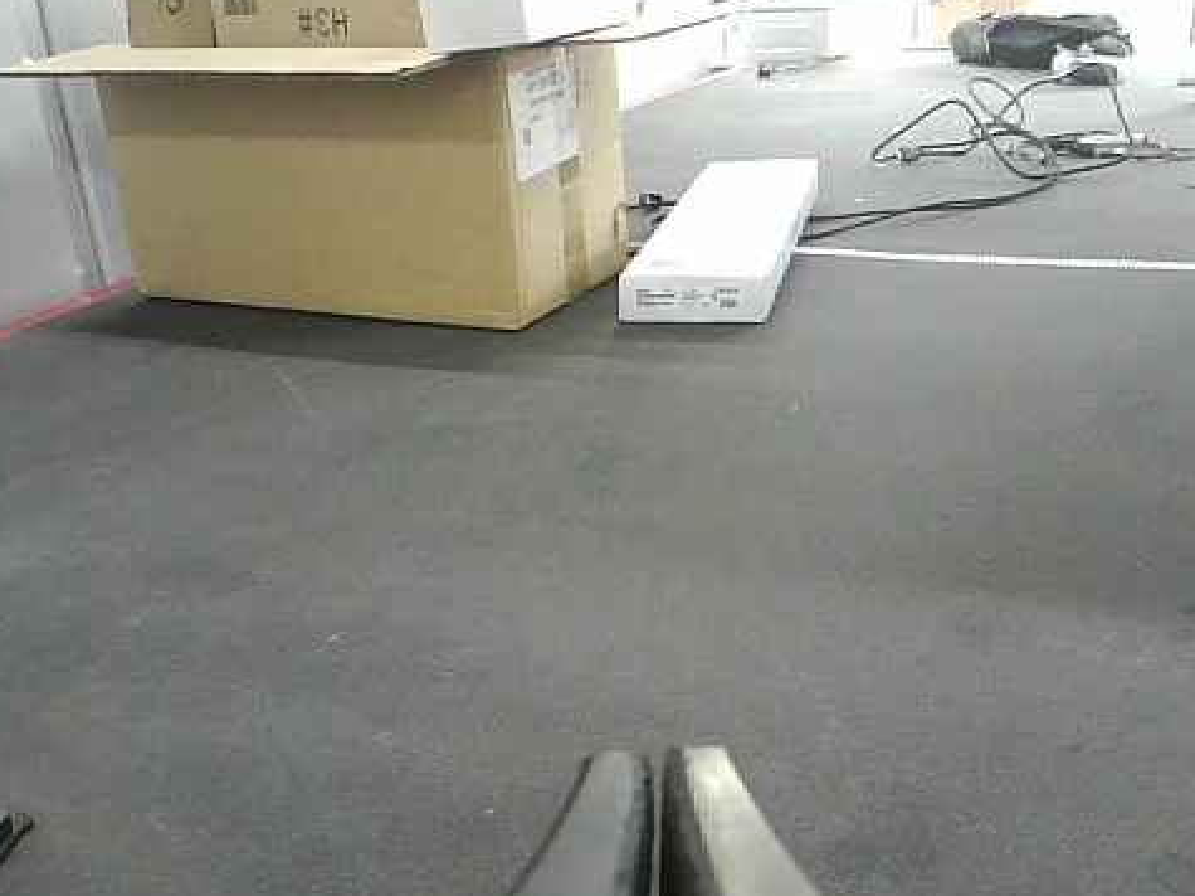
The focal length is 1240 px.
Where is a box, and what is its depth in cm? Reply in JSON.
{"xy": [433, 187], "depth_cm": 111.9}
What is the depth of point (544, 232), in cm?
117.0
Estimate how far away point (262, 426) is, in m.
0.961
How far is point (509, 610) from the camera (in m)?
0.683
